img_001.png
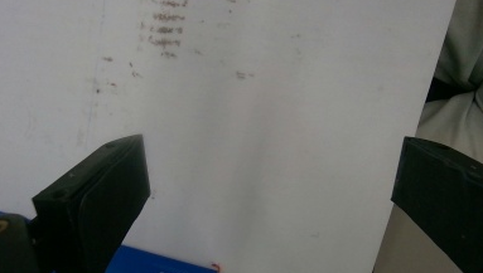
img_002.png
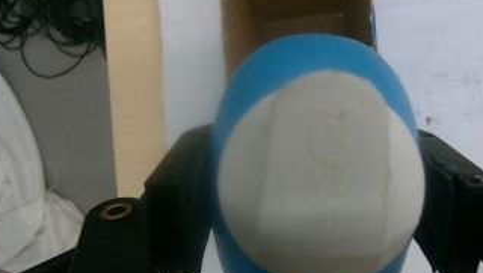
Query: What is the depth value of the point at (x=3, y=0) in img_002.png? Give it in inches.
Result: I'd say 51.3 in.
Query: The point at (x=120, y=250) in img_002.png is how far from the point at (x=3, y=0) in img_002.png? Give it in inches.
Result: Roughly 62.8 in.
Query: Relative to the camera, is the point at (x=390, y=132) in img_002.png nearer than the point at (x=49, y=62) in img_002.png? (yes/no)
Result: yes
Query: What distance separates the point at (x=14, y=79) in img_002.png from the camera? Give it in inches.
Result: Somewhere near 51.0 in.
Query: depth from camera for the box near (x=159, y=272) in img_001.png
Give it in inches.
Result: The depth is 10.0 in.
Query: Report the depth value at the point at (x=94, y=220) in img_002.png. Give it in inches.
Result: Approximately 2.8 in.
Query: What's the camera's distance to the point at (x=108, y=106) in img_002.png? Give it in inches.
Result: That's 46.7 in.
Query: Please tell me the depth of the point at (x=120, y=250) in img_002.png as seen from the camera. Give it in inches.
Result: About 2.5 in.
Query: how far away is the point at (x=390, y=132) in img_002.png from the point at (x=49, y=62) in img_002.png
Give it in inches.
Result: It comes to 56.0 in.
